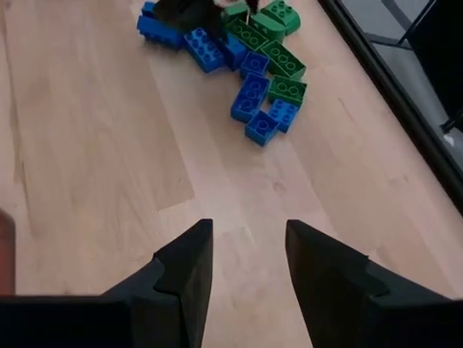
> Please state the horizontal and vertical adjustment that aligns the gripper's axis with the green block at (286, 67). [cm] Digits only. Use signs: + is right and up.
[7.5, 4.5]
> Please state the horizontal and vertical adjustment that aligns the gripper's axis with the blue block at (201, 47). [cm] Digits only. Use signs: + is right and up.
[-4.4, 7.0]
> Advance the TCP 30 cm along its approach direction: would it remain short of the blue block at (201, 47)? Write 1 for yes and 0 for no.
1
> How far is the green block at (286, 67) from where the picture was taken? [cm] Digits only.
43.1
